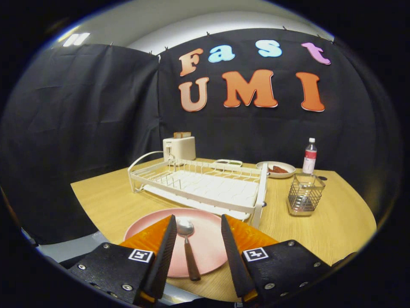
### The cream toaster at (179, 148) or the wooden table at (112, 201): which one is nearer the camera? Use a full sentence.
Comparing the cream toaster at (179, 148) with the wooden table at (112, 201), the nearer to the camera is the wooden table.

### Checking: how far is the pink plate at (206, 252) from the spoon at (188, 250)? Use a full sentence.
The vector from the pink plate at (206, 252) to the spoon at (188, 250) has a length of 1.2 inches.

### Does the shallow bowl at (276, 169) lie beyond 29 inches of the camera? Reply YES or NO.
NO

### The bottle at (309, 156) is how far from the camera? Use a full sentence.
The camera is separated from the bottle at (309, 156) by 19.5 inches.

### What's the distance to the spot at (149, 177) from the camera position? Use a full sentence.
From the viewpoint of this photo, the spot at (149, 177) is 19.0 inches away.

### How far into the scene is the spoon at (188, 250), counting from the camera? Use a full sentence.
The camera sees the spoon at (188, 250) at a depth of 6.9 inches.

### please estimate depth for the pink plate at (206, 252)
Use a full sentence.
The estimated depth of the pink plate at (206, 252) from the camera is 6.7 inches.

